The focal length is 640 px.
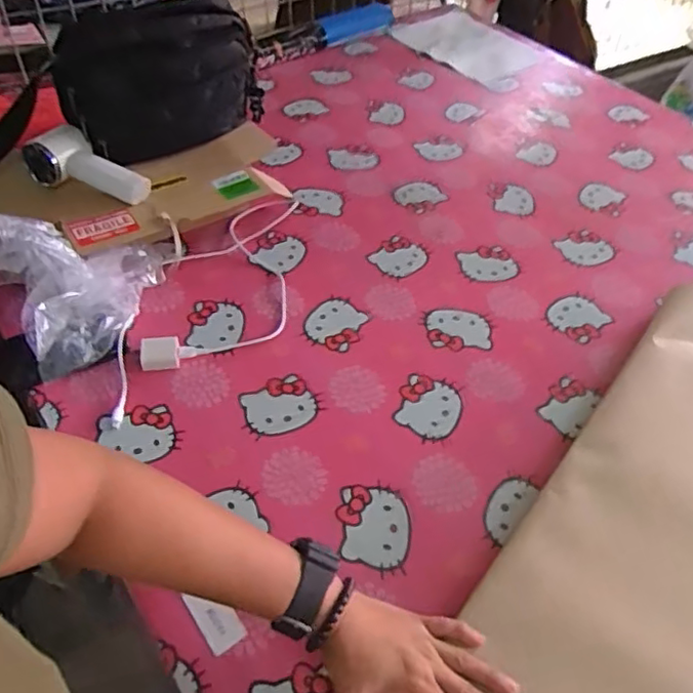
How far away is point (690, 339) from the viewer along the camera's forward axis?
75.7 centimetres

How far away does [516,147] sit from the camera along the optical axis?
43.93 inches

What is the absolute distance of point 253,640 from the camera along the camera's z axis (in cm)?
54.7

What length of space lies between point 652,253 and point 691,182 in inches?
9.00

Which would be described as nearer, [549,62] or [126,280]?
[126,280]

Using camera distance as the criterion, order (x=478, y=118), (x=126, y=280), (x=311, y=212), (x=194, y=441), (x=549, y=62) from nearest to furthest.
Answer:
1. (x=194, y=441)
2. (x=126, y=280)
3. (x=311, y=212)
4. (x=478, y=118)
5. (x=549, y=62)

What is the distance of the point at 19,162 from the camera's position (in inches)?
32.63

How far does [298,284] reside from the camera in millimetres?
847

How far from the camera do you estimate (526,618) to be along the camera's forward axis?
20.67 inches

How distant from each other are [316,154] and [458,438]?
577mm

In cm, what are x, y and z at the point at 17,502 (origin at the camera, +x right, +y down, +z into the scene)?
(-15.9, 7.6, 31.2)

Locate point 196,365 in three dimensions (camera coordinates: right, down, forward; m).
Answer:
(-0.174, 0.022, 0.746)

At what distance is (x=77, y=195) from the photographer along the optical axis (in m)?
0.853

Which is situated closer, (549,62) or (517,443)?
(517,443)

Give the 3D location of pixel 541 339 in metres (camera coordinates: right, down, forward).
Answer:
(0.242, -0.008, 0.799)

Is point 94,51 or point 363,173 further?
point 363,173

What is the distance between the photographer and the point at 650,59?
7.020ft

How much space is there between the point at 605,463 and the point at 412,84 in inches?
35.25

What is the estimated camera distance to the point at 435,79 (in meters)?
1.262

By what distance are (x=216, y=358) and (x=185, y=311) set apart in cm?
9.4

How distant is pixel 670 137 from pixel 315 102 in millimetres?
640

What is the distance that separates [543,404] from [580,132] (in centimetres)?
64.9

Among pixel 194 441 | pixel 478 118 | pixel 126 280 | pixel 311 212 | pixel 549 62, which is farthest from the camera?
pixel 549 62
